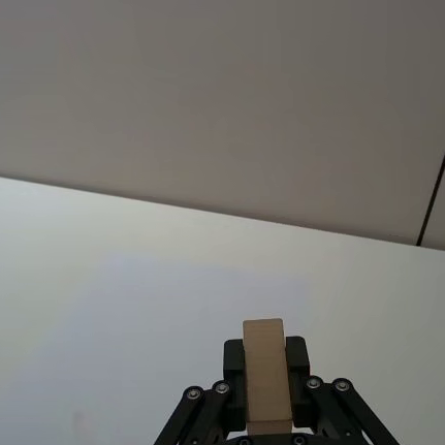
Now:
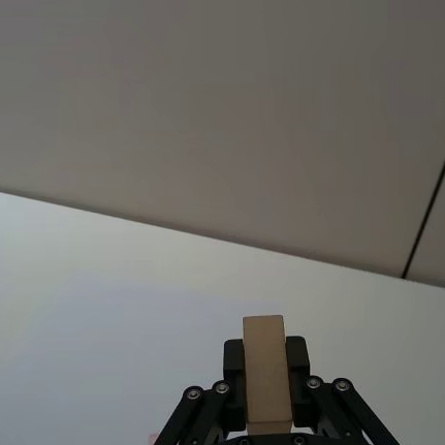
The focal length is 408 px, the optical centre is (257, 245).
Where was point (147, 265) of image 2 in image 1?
[173, 242]
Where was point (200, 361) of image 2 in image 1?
[229, 323]
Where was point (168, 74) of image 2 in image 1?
[187, 62]
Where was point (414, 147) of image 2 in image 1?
[421, 116]
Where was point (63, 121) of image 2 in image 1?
[90, 114]
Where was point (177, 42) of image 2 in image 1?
[194, 32]
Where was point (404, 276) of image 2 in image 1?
[419, 243]
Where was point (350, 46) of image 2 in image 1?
[356, 24]
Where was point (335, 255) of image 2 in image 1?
[350, 228]
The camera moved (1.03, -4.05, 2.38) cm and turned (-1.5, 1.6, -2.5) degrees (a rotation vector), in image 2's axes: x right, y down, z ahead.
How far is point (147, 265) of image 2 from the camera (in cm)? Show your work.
Same point in image 1: (173, 242)
Lens distortion: small
Without the rotation = (173, 242) rotated by (1.5, -1.6, 2.5) degrees = (161, 227)
Parallax in y = 227 − 265 = -38 px
Pixels from centre = 227 − 245 = -18 px
Depth = (focal length × move down − pixels from centre × move ahead) / parallax = (408 × (-4.05) − (-18) × 2.38) / (-38) = (-1652.4 − (-42.84)) / (-38) = -1609.56 / (-38) = 42.4 cm
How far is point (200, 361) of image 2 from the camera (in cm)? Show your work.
Same point in image 1: (229, 323)
Lens distortion: small
Without the rotation = (229, 323) rotated by (1.5, -1.6, 2.5) degrees = (215, 311)
Parallax in y = 311 − 361 = -50 px
Pixels from centre = 311 − 245 = 66 px
Depth = (focal length × move down − pixels from centre × move ahead) / parallax = (408 × (-4.05) − 66 × 2.38) / (-50) = (-1652.4 − 157.08) / (-50) = -1809.48 / (-50) = 36.2 cm
